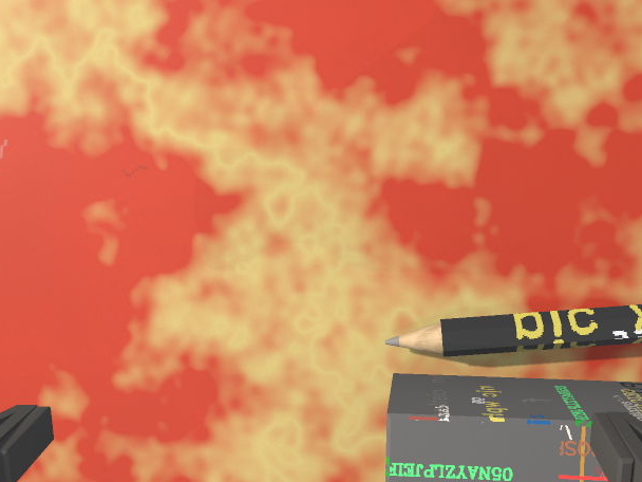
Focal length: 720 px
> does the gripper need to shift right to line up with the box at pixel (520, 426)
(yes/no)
Yes.
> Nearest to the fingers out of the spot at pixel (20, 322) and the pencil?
The pencil.
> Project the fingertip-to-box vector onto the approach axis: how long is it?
Something like 1.7 centimeters.
